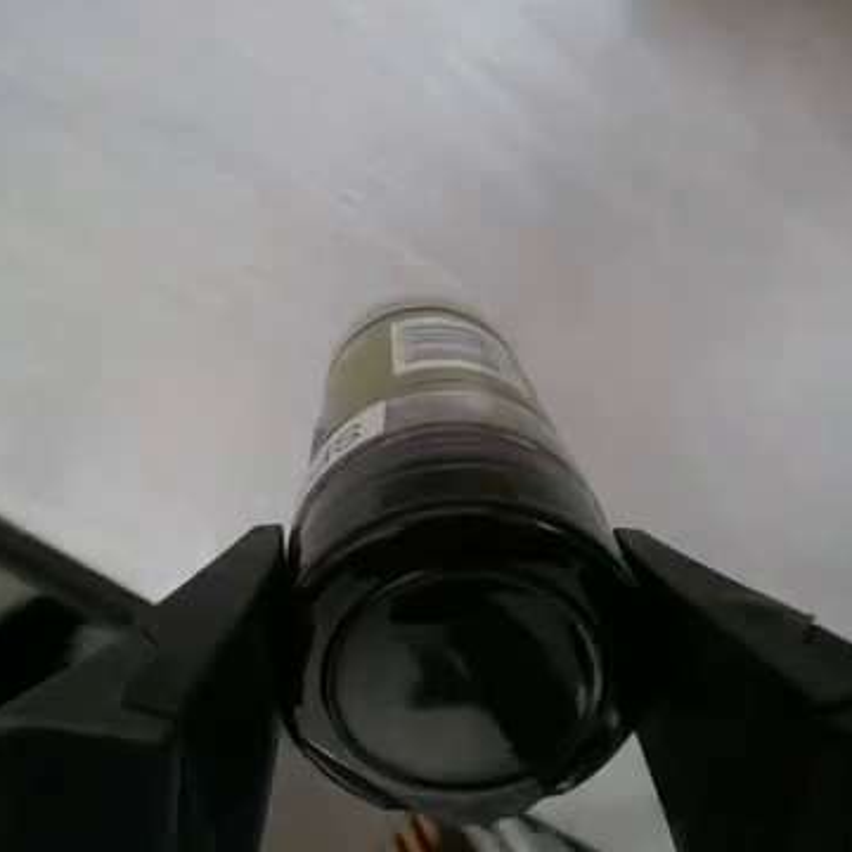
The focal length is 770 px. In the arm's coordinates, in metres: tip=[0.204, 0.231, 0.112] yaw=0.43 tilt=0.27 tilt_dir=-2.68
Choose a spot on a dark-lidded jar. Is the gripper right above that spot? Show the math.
Dark-lidded jar: at (439, 507)
Going straight down, the gripper lands at: (452, 561)
Gap right in the image ≈ 0.002 m
Gap up in the image ≈ 0.019 m
Image right, in the arm's axes = (cos(yaw), sin(yaw)) = (cos(0.43), sin(0.43)) = (0.909, 0.417)
Image up, in the arm's axes = (-sin(yaw), cos(yaw)) = (-0.417, 0.909)
Move = gap right × image right + gap up × image up = 0.002 × (0.909, 0.417) + 0.019 × (-0.417, 0.909) = (-0.006, 0.018) m
Goal = tip + move = (0.204, 0.231) + (-0.006, 0.018) = (0.198, 0.249) m
Length of the move = √((-0.006)² + 0.018²) = 0.019 m
Lined up (within 0.02 m)? 0.019 < 0.02, so yes
